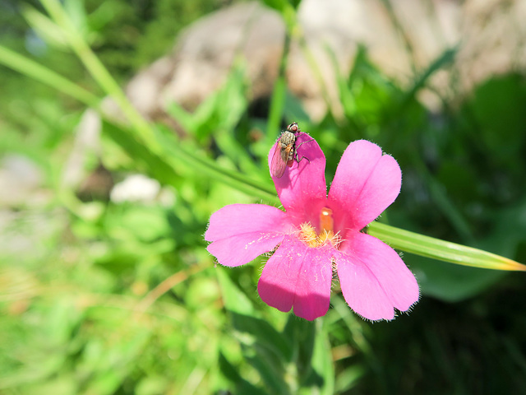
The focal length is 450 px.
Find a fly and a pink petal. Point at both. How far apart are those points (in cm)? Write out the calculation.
Fly: pixel (286, 151), depth ≈ 7.0 cm
Pink petal: pixel (303, 182), depth ≈ 7.1 cm
Gap across the image ≈ 0.6 cm
Depth gap = 7.1 - 7.0 = 0.1 cm
Straight-line distance = √(gap across the image² + depth gap²) = √(0.6² + 0.1²) = 0.6 cm
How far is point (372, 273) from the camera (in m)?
0.06
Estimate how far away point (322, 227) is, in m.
0.08
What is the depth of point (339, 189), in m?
0.07
